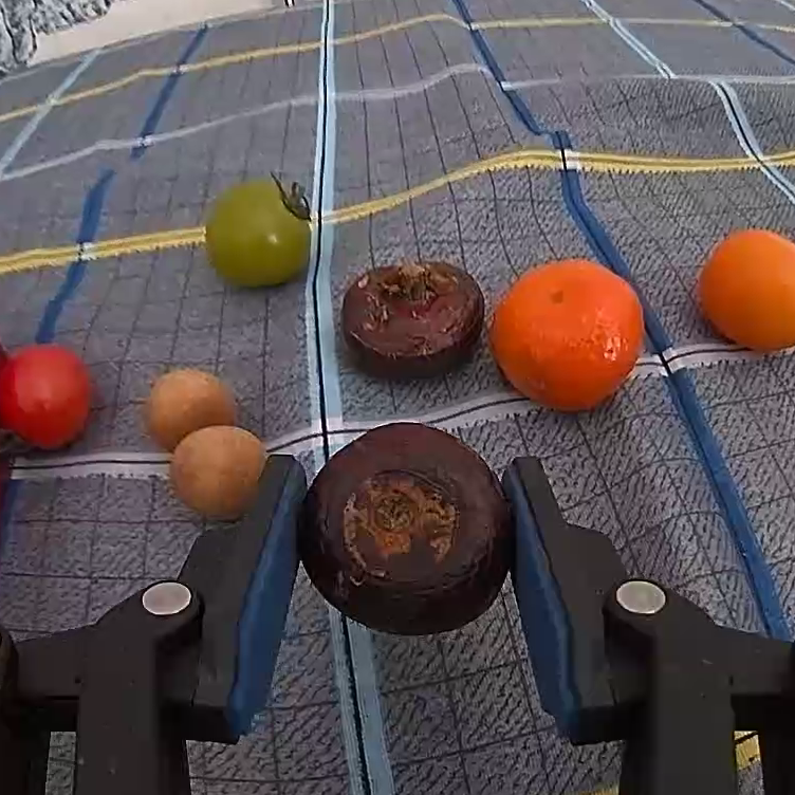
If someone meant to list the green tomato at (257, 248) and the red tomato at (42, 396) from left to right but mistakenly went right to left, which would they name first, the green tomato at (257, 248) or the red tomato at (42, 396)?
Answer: the green tomato
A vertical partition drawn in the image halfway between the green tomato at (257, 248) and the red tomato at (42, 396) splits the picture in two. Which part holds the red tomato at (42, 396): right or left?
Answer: left
